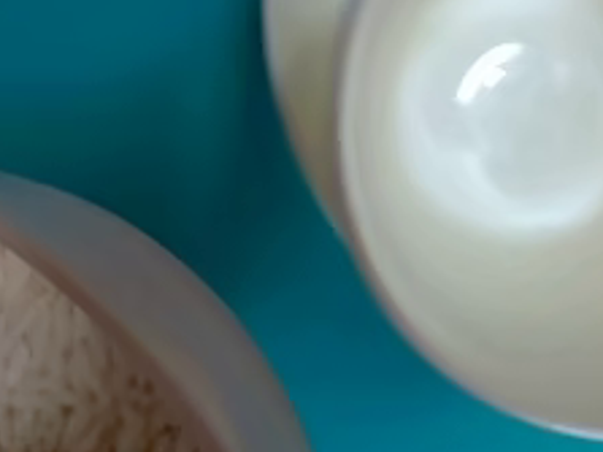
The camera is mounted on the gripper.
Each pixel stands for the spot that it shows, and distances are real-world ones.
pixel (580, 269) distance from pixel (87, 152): 0.10 metres.
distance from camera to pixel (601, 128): 0.18 metres.
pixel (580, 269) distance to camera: 0.16 metres.
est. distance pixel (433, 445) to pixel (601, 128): 0.08 metres.
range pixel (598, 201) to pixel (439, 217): 0.03 metres.
